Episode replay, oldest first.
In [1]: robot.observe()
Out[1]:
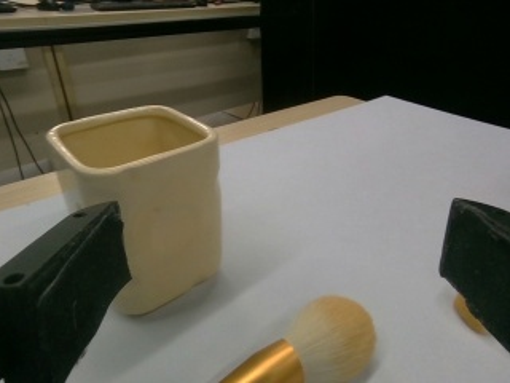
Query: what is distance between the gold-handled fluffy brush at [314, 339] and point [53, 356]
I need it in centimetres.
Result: 14.1 cm
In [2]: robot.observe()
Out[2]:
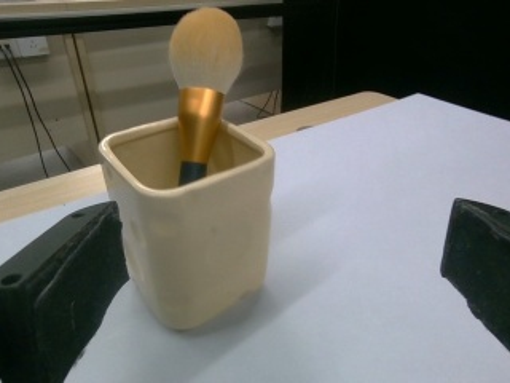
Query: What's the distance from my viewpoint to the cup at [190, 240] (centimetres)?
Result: 17.4 cm
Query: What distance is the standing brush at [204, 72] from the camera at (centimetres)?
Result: 20.5 cm
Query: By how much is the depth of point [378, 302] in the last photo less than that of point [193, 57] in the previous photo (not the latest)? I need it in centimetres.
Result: 136.2 cm
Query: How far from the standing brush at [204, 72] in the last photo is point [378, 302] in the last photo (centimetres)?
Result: 19.3 cm
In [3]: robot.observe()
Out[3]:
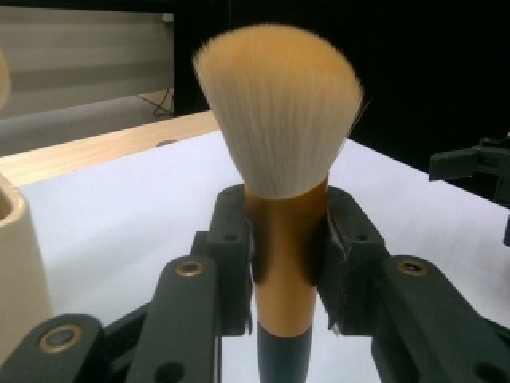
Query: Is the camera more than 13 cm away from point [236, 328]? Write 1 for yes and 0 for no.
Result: 0
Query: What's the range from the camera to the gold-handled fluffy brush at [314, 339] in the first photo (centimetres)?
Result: 17.7 cm
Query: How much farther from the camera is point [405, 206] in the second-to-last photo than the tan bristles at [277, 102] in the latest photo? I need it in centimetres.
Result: 27.3 cm
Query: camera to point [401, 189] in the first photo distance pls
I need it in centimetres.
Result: 36.8 cm
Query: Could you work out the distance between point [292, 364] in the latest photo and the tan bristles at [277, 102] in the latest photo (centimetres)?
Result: 8.0 cm
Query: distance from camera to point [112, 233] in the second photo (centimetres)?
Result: 8.4 cm
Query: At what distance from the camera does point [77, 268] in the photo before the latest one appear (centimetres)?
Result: 6.9 cm
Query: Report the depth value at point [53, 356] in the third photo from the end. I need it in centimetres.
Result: 6.2 cm
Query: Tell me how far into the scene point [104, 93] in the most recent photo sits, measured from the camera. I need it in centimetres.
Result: 158.9 cm
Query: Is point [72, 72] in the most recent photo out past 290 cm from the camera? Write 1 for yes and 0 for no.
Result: 0
